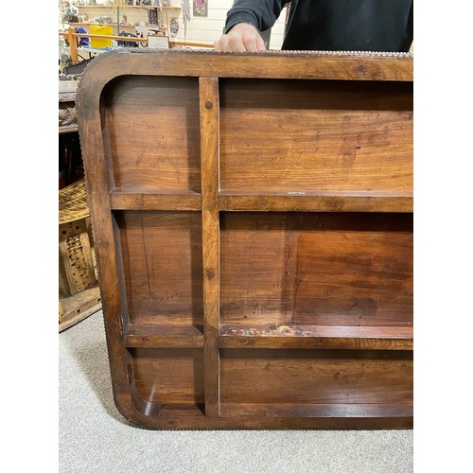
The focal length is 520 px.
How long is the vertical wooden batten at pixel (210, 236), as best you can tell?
82 cm
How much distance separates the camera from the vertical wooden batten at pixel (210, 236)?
127 cm
